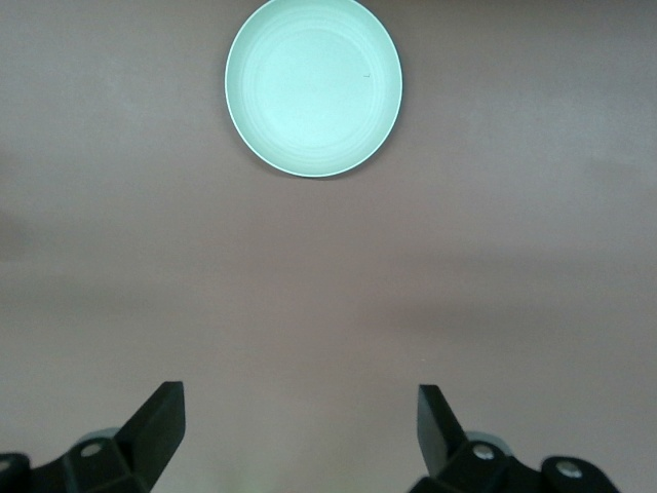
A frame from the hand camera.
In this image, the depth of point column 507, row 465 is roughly 0.100 metres.
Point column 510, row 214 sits 0.564 metres from the camera.
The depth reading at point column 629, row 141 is 0.544 metres.
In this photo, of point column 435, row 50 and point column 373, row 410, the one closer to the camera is point column 435, row 50.
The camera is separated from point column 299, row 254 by 0.574 metres.
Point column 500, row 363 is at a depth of 0.610 metres.
